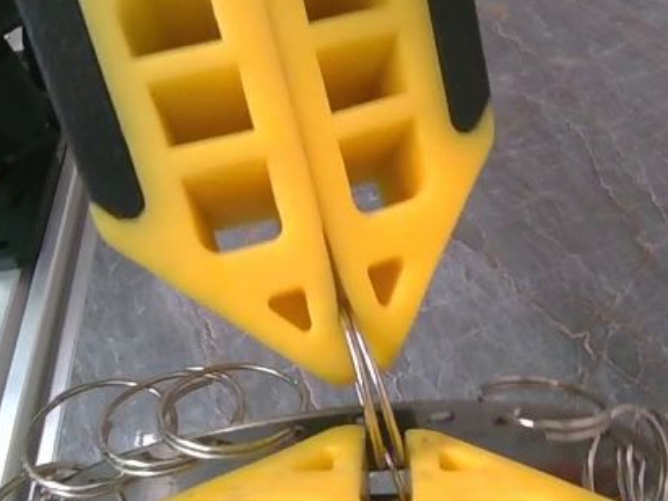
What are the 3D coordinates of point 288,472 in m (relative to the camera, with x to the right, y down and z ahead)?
(-0.005, 0.027, 0.078)

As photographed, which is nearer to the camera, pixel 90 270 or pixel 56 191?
pixel 90 270

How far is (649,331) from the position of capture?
285 millimetres

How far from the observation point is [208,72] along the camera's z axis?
7.4 centimetres

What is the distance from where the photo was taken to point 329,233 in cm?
8.1

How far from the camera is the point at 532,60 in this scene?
1.362 ft

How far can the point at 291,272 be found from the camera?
0.08m

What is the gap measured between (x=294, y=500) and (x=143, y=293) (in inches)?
11.06

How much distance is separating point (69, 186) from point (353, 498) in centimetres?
36.4

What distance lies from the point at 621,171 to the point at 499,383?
0.525ft

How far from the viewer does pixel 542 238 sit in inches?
12.80

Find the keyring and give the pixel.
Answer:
[369,383]

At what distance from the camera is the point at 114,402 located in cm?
29.5

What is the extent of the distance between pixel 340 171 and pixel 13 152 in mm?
365

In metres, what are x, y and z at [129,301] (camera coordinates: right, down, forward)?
(-0.104, 0.026, 0.337)

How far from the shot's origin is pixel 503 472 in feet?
0.25

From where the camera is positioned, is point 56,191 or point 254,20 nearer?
point 254,20

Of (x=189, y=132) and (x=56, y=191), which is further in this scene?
(x=56, y=191)
